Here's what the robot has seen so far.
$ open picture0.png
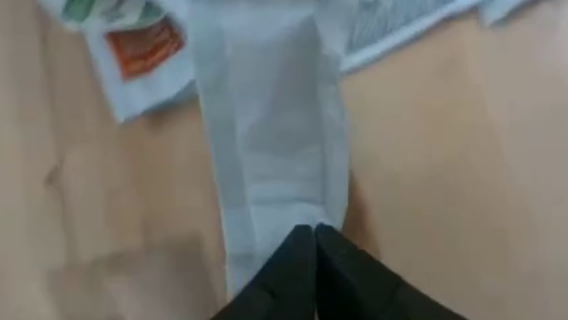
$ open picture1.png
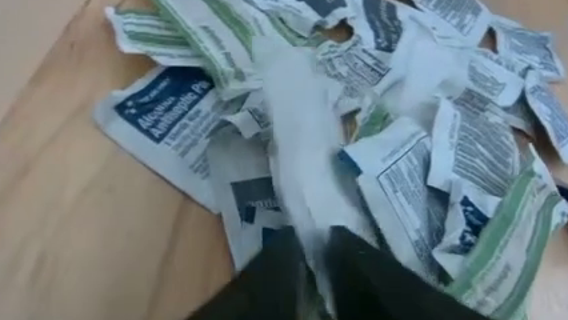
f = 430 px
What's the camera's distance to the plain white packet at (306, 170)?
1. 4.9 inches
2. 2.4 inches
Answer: 1.
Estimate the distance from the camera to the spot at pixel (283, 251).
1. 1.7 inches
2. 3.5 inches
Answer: 2.
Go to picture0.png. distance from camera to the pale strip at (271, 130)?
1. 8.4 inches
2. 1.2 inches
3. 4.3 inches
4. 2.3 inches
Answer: 3.
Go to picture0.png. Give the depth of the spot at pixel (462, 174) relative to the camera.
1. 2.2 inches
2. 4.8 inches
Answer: 2.
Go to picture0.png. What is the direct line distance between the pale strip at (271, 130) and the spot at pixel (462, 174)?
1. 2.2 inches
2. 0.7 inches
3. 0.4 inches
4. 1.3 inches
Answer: 1.
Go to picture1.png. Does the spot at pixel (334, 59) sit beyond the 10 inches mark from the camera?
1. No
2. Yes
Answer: 1.
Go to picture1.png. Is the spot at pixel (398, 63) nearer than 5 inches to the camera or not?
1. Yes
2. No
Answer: 2.
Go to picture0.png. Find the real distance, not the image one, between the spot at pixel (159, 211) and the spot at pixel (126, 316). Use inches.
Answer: 1.1 inches.
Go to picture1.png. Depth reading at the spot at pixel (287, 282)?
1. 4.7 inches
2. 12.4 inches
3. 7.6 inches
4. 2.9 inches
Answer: 4.
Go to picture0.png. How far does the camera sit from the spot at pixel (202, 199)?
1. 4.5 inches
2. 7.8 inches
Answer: 1.
